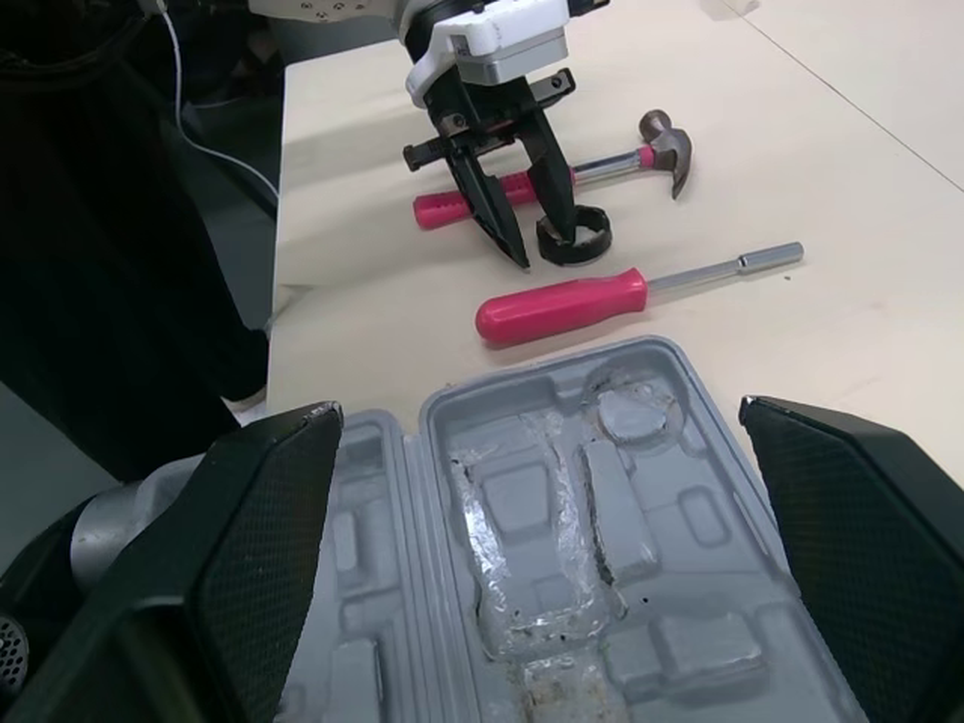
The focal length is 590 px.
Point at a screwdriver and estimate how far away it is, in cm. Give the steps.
Pixel: (530, 315)
Opposite edges: (476, 327), (803, 252)
Size in the image = √((803 - 476)² + (327 - 252)²) = 335 px
Physical size ≈ 18.0 cm
Distance from the camera = focal length × physical size / size in the image = 590 × 18.0 / 335 = 31.7 cm
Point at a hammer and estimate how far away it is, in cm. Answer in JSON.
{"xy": [668, 151], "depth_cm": 37.1}
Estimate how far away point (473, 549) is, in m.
0.232
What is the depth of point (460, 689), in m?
0.195
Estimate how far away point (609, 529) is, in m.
0.227
